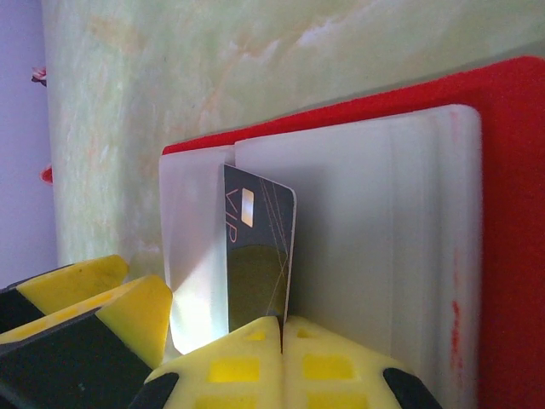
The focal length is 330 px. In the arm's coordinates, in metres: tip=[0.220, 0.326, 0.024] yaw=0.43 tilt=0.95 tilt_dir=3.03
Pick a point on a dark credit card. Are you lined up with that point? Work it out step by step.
Dark credit card: pixel (260, 247)
Where the gripper would land if lowered straight down: (315, 322)
Error right in the picture ≈ -0.012 m
Error up in the picture ≈ 0.023 m
Picture right, in the arm's axes = (cos(yaw), sin(yaw)) = (cos(0.43), sin(0.43)) = (0.909, 0.417)
Picture up, in the arm's axes = (-sin(yaw), cos(yaw)) = (-0.417, 0.909)
Move = error right × picture right + error up × picture up = -0.012 × (0.909, 0.417) + 0.023 × (-0.417, 0.909) = (-0.020, 0.016) m
Target = tip + move = (0.220, 0.326) + (-0.020, 0.016) = (0.200, 0.342) m
Distance to move = √((-0.020)² + 0.016²) = 0.026 m
Lined up (within 0.02 m)? 0.026 ≥ 0.02, so no
